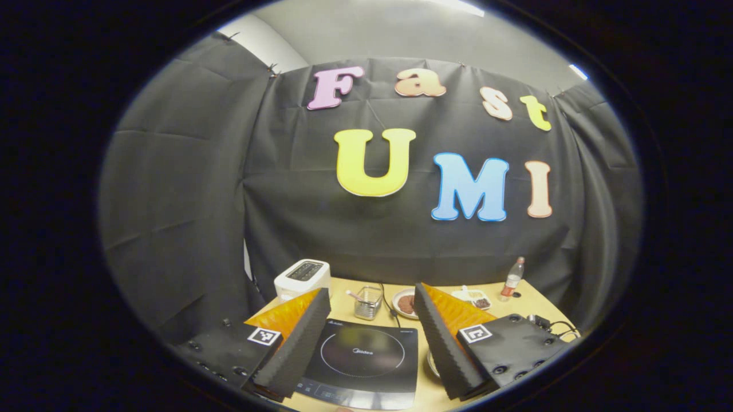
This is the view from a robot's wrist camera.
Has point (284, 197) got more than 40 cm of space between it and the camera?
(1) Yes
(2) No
(1) Yes
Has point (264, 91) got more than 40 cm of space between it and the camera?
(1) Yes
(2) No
(1) Yes
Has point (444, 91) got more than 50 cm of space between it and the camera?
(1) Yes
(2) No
(1) Yes
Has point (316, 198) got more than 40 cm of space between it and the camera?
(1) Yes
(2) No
(1) Yes
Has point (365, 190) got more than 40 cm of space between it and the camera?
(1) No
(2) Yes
(2) Yes
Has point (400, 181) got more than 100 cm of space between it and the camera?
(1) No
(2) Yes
(1) No
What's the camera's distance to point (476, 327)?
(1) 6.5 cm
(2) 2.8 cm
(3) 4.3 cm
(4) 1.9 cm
(1) 6.5 cm
